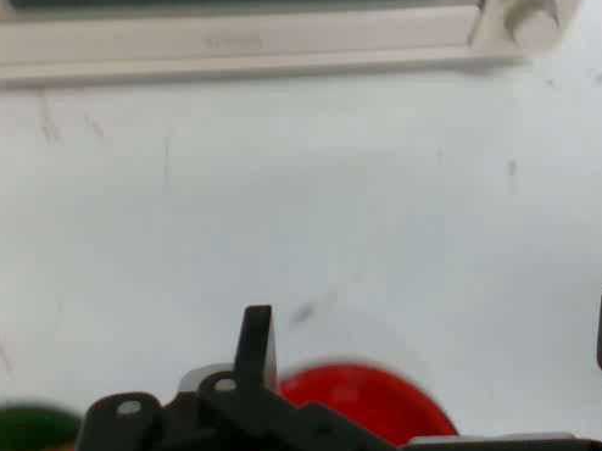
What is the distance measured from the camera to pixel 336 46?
0.63 m

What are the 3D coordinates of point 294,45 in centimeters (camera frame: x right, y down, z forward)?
(-0.6, -15.2, 62.5)

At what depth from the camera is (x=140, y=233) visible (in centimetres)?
58.4

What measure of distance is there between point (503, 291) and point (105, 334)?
0.31m

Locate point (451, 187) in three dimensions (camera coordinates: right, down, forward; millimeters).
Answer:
(126, -32, 617)

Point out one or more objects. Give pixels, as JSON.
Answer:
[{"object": "red bowl", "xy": [364, 400]}]

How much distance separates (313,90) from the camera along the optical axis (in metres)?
0.65

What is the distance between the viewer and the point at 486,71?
66.4 centimetres

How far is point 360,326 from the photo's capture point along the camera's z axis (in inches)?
22.06

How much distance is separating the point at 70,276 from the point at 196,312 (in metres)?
0.10

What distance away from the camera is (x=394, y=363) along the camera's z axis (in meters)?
0.55

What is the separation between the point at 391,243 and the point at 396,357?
9.4 centimetres

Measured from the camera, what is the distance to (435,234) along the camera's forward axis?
1.959ft

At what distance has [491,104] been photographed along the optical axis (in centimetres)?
64.9
